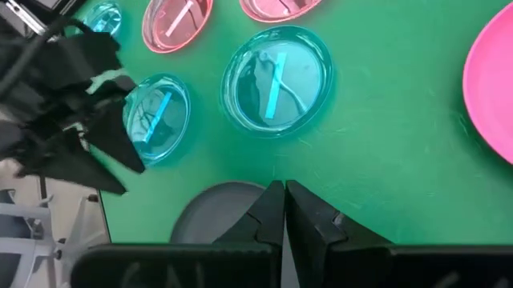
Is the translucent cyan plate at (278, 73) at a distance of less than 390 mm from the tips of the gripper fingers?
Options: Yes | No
Yes
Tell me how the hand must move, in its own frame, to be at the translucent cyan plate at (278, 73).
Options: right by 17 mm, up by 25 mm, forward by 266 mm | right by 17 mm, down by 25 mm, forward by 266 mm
right by 17 mm, up by 25 mm, forward by 266 mm
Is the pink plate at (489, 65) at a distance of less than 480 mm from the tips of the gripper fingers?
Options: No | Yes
Yes
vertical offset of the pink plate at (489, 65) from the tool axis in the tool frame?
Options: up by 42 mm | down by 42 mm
up by 42 mm
